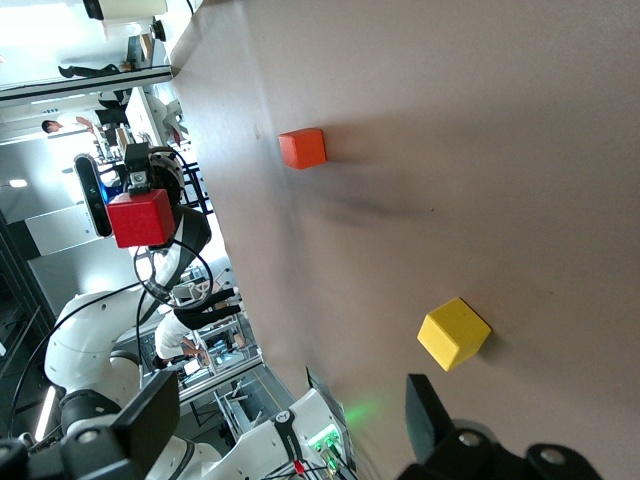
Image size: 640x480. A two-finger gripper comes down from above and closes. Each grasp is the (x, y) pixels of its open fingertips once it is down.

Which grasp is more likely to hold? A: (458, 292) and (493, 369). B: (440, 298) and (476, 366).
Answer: B

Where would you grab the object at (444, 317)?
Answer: [[433, 307], [480, 357]]

